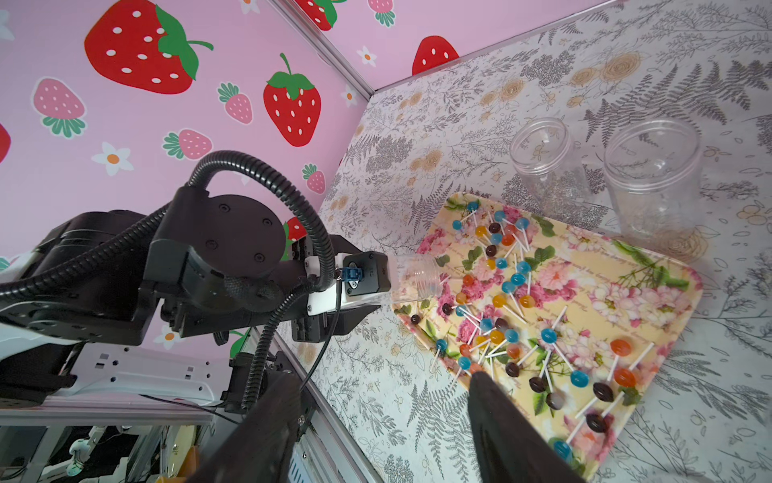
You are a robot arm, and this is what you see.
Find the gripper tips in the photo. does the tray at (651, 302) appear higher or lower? higher
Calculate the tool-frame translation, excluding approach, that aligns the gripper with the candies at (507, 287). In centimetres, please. right by 15.3 cm / down by 11.3 cm
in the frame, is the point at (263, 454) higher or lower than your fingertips lower
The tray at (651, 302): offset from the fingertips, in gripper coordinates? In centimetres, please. right by 24.9 cm / down by 7.4 cm / forward by 13.8 cm
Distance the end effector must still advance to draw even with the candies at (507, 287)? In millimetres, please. ~211 mm
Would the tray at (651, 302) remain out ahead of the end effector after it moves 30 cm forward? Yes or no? no
